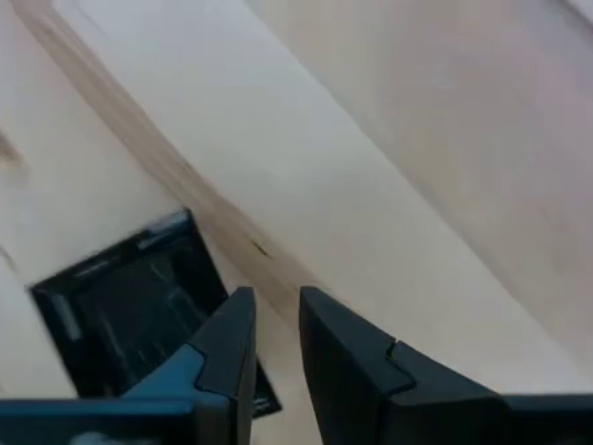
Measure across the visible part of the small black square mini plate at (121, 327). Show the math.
Actual size ≈ 5.7 cm
Edge pixels: (59, 349), (215, 269)
Size in pixels = √((215 − 59)² + (349 − 269)²) = 175 px
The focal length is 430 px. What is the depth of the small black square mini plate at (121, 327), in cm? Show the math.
Depth = focal length × actual size / size in pixels = 430 × 5.7 / 175 = 14.0 cm
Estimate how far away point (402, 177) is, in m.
0.12
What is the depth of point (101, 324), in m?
0.14
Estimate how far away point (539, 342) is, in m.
0.12
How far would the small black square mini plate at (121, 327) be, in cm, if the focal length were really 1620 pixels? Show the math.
Depth = focal length × actual size / size in pixels = 1620 × 5.7 / 175 = 52.8 cm
